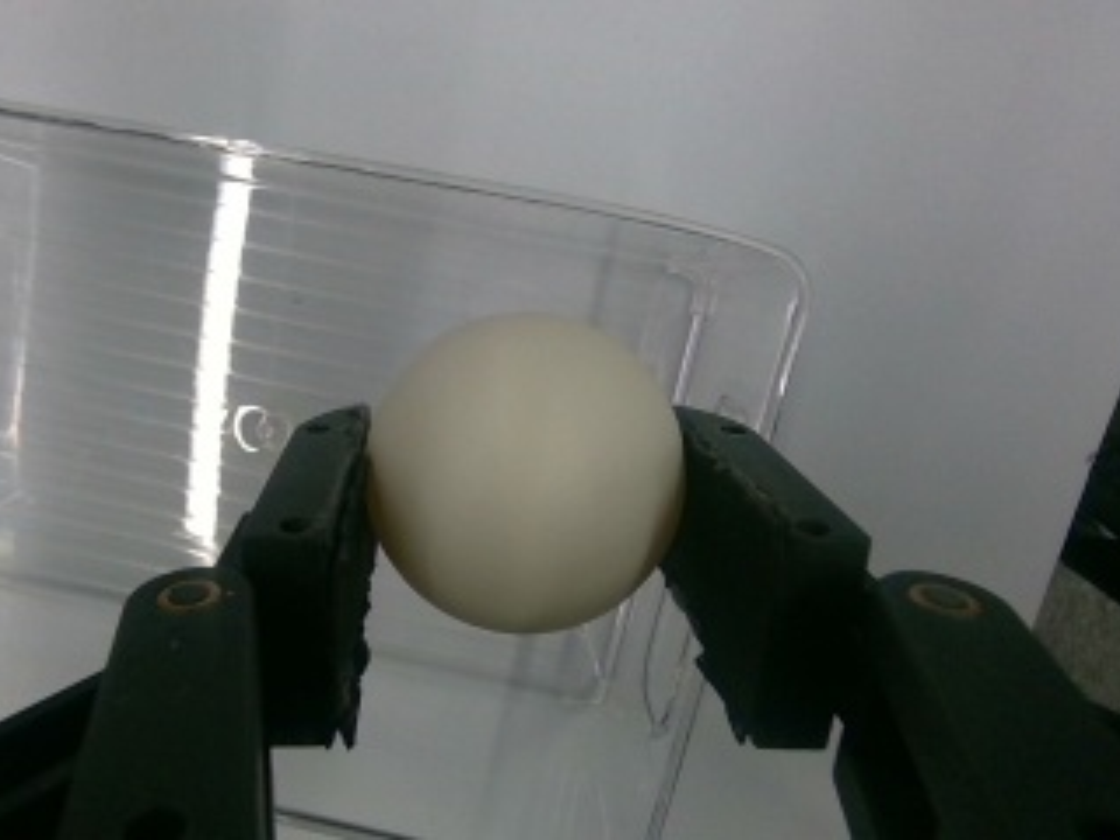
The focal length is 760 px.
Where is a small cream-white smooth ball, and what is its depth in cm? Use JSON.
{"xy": [526, 446], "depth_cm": 7.5}
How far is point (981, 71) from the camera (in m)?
0.21
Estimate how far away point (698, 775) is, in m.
0.27
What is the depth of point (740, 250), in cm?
23.1
